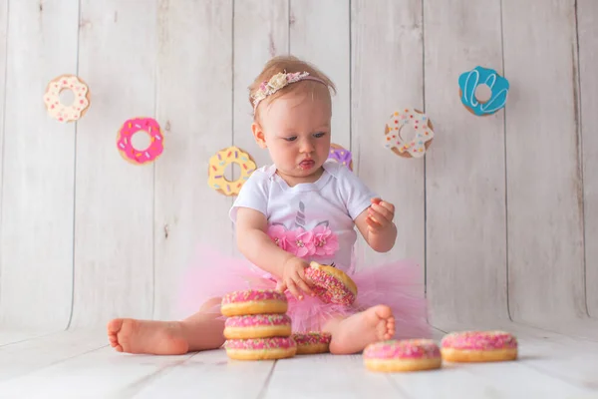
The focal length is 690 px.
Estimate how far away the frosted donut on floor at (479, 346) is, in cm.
111.6
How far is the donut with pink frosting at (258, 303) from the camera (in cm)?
123.6
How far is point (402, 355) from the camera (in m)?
1.047
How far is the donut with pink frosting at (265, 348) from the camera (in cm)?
121.3
